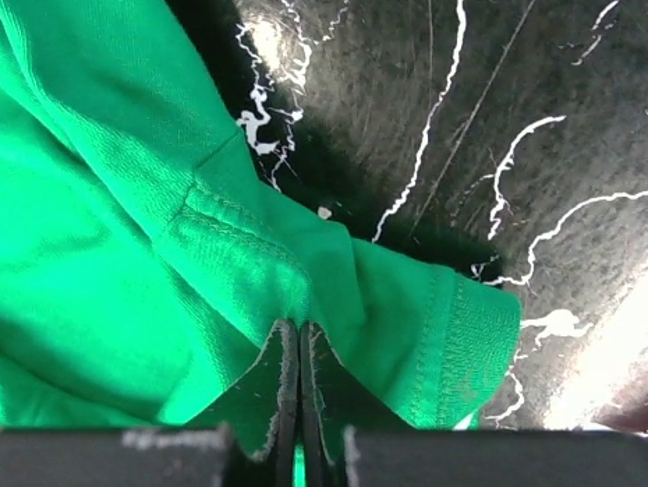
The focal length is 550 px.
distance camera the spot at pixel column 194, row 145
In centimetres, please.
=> 15.5 centimetres.
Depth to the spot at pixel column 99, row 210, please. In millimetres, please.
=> 184 millimetres.
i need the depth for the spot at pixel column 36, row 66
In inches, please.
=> 5.9 inches.
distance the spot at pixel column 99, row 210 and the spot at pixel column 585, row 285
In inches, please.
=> 6.3 inches.
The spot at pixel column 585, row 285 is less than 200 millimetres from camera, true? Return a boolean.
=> True
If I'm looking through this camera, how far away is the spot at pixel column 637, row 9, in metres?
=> 0.141 metres.
